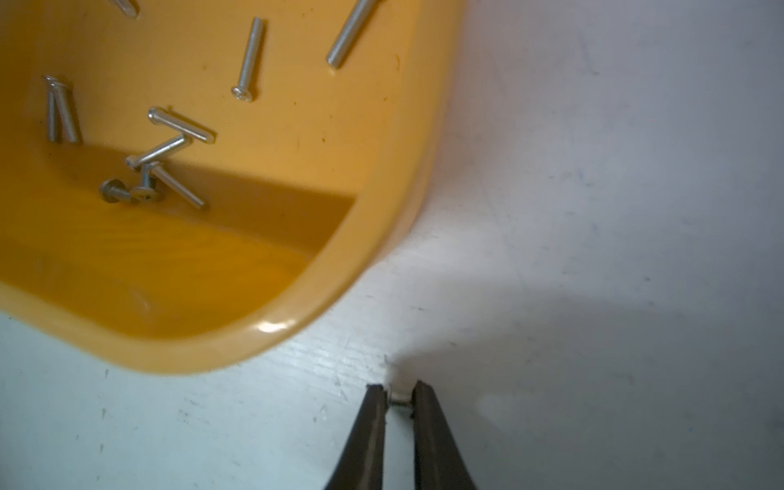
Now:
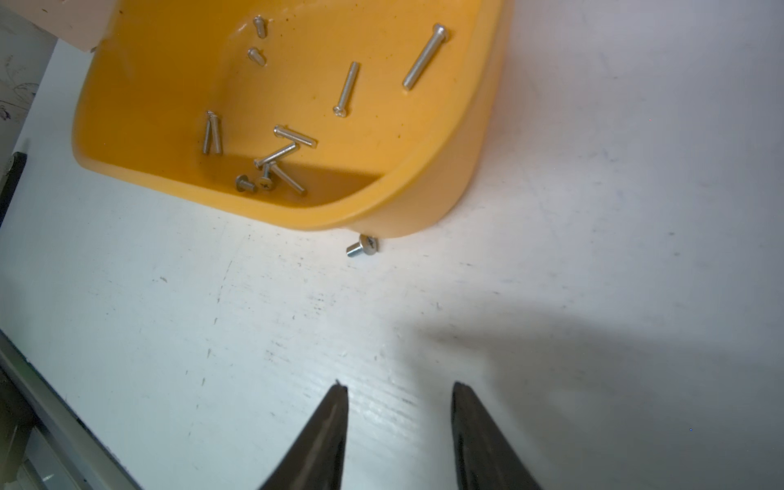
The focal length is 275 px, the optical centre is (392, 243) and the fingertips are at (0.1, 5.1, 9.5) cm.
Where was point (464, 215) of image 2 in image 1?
[413, 246]
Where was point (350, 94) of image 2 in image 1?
[256, 69]
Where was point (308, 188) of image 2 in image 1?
[210, 200]
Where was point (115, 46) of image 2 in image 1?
out of view
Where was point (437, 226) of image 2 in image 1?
[383, 260]
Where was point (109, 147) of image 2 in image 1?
out of view
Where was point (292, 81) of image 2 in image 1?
[170, 38]
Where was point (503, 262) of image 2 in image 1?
[460, 307]
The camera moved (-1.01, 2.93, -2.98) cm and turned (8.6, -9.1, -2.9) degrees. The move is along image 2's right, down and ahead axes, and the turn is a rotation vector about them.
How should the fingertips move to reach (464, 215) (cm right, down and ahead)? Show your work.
In image 1: (413, 246)
Lens distortion: small
Corrected for the turn = (413, 246) rotated by (-8.6, 9.1, 2.9) degrees = (457, 291)
Shift in y = 291 − 215 = 76 px
Pixels from centre = 291 − 243 = 48 px
Depth = (focal length × move down − pixels from centre × move ahead) ÷ shift = (275 × 2.93 − 48 × (-2.98)) ÷ 76 = (805.75 − (-143.04)) ÷ 76 = 948.79 ÷ 76 = 12.5 cm
Right of the camera = (x − centre x) × depth ÷ focal length = (464 − 392) × 12.5 ÷ 275 = 3.3 cm
Down from the camera = (y − centre y) × depth ÷ focal length = (215 − 243) × 12.5 ÷ 275 = -1.3 cm
From the fingertips = (right, down, depth) − fingertips = (3.3, -1.3, 12.5) − (0.1, 5.1, 9.5) = (3.2, -6.4, 3.0) cm
Would closing now pinch that exact spot? no
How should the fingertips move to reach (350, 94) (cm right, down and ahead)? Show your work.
In image 1: (256, 69)
Lens distortion: small, but non-square pixels can throw off triangulation
Depth ≈ 16.6 cm
Right of the camera ≈ -2.5 cm
Down from the camera ≈ -8.4 cm
From the fingertips = (right, down, depth) − fingertips = (-2.5, -8.4, 16.6) − (0.1, 5.1, 9.5) = (-2.6, -13.5, 7.1) cm
Would closing now pinch that exact spot? no
